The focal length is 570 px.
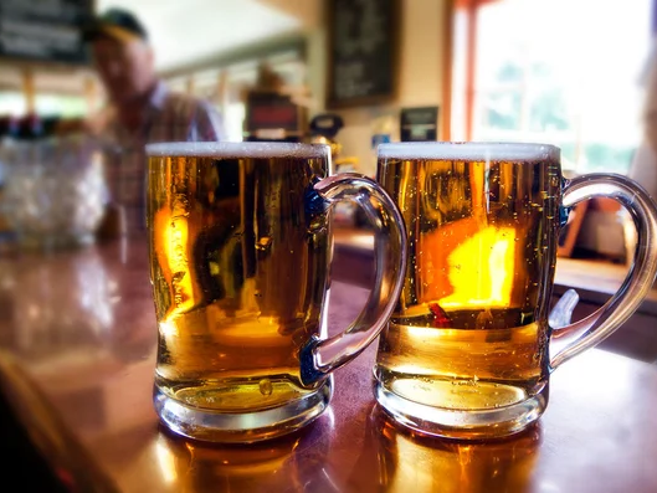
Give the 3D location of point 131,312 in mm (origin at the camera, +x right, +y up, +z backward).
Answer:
(-240, -80, -687)

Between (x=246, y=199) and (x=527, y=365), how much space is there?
21cm

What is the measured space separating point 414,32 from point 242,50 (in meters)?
1.27

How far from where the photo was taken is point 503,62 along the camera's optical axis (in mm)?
1044

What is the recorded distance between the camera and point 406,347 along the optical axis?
375 millimetres

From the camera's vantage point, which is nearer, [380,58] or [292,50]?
[380,58]

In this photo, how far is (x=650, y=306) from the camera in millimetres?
706

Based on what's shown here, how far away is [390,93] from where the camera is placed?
1.05 metres

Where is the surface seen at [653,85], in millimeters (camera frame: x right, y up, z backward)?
(615, 305, -1085)

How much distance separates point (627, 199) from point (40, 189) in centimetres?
123

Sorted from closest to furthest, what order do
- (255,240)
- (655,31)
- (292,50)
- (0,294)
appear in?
(255,240) → (0,294) → (655,31) → (292,50)

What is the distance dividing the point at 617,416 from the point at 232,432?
26 centimetres

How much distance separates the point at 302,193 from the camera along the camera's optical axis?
1.17ft

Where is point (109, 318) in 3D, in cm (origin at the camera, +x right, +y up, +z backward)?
(-26, -8, -67)

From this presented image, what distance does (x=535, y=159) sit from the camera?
0.36 m

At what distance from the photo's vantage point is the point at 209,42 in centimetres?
239

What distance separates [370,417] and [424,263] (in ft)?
0.36

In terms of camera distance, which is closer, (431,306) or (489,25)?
(431,306)

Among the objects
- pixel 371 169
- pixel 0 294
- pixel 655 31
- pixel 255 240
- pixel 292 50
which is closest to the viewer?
pixel 255 240

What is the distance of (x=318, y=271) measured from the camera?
1.25 feet

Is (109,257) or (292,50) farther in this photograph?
(292,50)

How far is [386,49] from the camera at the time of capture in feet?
3.77

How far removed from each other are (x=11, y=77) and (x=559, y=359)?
9.99 ft
